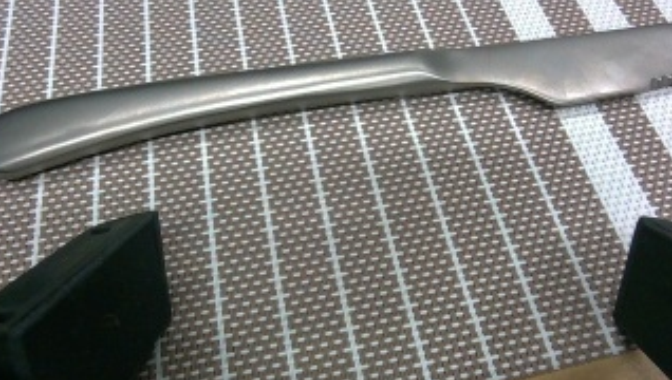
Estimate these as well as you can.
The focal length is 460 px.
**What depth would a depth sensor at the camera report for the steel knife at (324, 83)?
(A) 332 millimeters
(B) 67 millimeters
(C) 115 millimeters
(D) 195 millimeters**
C

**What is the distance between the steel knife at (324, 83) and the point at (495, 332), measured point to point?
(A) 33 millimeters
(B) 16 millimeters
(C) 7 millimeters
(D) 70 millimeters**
D

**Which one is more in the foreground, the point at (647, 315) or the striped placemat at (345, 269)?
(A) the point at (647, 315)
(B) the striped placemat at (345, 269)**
A

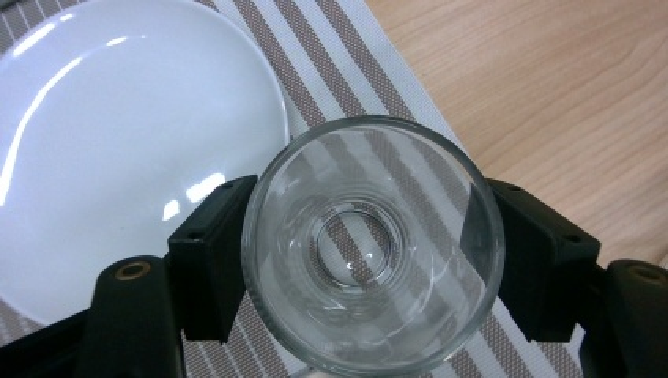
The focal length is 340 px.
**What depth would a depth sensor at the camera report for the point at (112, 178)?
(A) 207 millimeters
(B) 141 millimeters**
A

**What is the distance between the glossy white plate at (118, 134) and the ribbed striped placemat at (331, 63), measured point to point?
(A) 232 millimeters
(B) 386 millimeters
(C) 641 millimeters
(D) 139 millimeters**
D

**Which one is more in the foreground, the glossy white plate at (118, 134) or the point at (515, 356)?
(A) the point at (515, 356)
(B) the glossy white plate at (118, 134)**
A

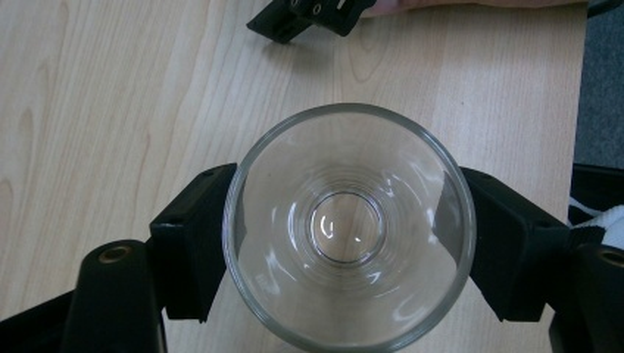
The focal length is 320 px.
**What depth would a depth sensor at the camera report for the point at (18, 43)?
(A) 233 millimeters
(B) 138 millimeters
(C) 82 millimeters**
A

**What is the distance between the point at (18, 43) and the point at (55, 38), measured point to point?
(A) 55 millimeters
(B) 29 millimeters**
B

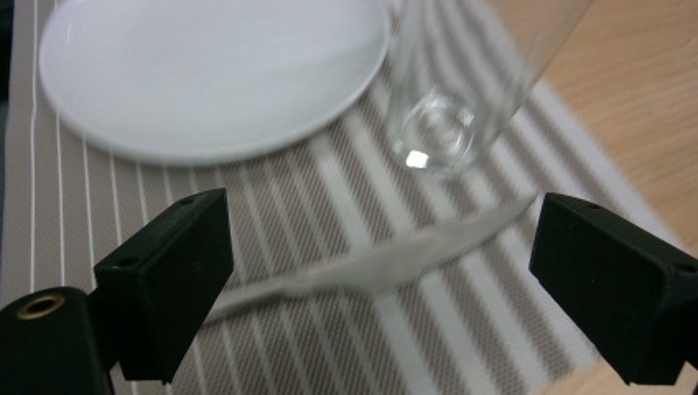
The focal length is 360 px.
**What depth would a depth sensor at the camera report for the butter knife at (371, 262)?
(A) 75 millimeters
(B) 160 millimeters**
B

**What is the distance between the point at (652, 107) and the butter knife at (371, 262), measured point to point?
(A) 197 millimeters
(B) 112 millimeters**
A

